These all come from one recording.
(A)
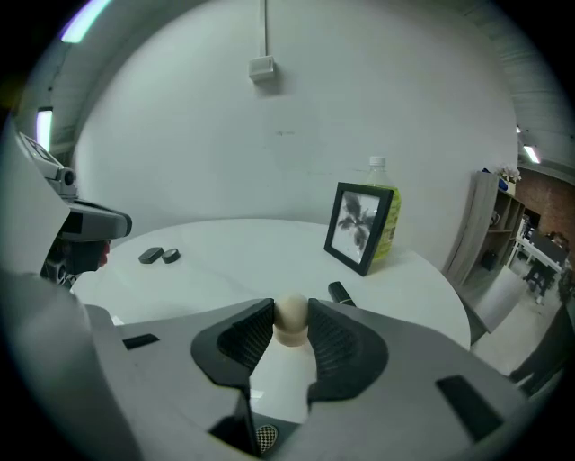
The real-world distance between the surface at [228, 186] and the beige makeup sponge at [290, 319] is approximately 57.3 centimetres.
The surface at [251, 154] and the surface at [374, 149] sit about 47.0 centimetres from each other.
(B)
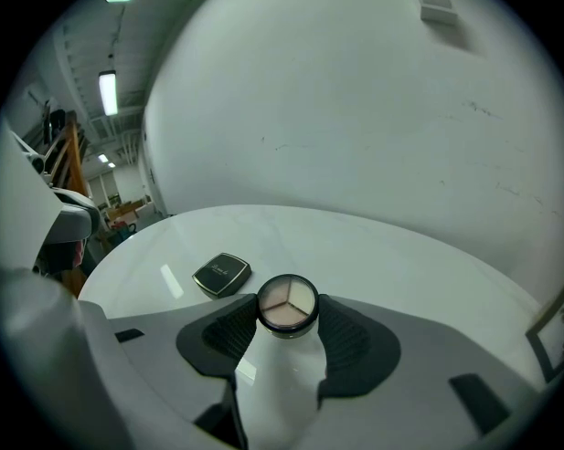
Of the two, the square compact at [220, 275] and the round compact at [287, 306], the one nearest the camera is the round compact.
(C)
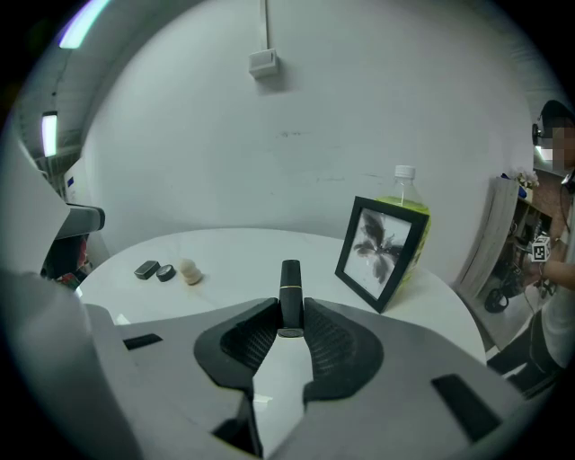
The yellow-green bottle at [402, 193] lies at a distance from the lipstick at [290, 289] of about 21.3 centimetres.
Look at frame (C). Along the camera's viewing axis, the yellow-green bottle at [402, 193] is 17.2 centimetres out.
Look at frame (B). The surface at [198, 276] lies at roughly 17.7 centimetres from the camera.
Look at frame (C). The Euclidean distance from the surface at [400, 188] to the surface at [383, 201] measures 3.6 centimetres.
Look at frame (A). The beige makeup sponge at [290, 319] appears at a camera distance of 10.6 centimetres.
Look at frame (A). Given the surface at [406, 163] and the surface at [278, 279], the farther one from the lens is the surface at [406, 163].
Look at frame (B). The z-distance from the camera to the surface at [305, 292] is 10.0 centimetres.
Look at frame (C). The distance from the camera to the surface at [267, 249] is 38.0 centimetres.
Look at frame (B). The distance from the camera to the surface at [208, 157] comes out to 66.6 centimetres.
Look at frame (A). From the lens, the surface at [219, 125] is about 43.0 centimetres away.
